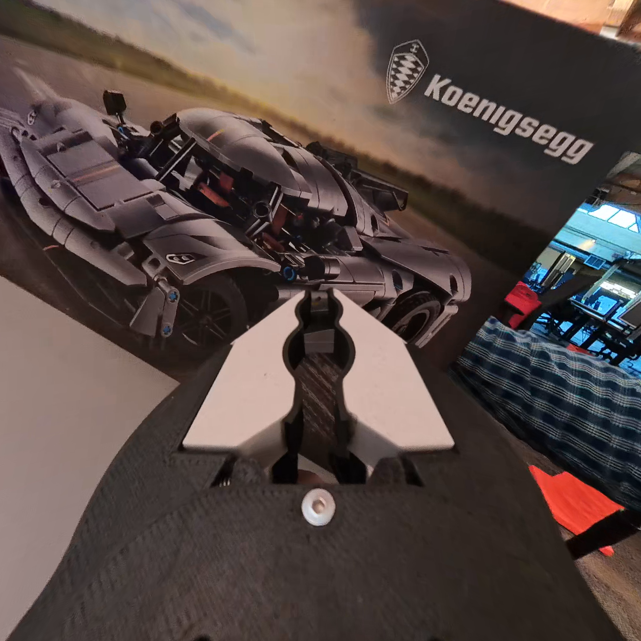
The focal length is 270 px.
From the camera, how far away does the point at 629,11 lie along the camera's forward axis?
93.63 inches

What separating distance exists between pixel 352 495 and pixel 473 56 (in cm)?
15.2

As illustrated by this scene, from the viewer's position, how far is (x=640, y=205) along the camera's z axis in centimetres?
427.7

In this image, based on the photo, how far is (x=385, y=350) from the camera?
3.62 inches

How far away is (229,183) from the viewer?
0.147 m

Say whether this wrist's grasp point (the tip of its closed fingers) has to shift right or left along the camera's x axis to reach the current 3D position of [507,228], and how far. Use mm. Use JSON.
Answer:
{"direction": "right", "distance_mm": 83}

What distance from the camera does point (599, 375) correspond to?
0.264 meters

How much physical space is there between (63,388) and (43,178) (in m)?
0.145

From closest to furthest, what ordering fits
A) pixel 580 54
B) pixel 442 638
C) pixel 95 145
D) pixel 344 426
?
pixel 442 638 → pixel 344 426 → pixel 580 54 → pixel 95 145

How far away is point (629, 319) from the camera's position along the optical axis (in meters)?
3.248

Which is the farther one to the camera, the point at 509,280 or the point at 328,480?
the point at 328,480

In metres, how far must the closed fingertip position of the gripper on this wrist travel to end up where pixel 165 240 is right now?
0.109

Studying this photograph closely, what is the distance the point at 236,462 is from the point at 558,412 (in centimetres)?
32.0

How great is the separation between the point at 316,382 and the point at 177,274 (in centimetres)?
11.8

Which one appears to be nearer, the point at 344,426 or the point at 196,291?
the point at 344,426

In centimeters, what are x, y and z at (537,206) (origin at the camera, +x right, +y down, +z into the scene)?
(9.2, -4.8, 11.3)

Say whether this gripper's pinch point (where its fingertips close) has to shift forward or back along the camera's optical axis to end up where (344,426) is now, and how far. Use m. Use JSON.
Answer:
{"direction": "back", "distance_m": 0.078}

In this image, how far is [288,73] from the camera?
4.77 inches

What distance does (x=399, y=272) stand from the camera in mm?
140

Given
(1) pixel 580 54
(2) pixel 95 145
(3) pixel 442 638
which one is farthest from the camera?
(2) pixel 95 145

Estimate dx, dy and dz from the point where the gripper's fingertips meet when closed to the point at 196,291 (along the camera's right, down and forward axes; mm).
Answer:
(-84, -4, 30)

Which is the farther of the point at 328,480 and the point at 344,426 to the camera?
the point at 328,480

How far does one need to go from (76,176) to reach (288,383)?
0.694 ft

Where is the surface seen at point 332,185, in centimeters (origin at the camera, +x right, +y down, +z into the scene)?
(0.6, -6.7, 13.3)

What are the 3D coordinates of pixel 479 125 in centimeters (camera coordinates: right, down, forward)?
(6.4, -7.9, 10.9)

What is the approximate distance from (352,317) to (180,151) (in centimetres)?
13.5

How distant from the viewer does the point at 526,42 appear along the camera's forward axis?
97 millimetres
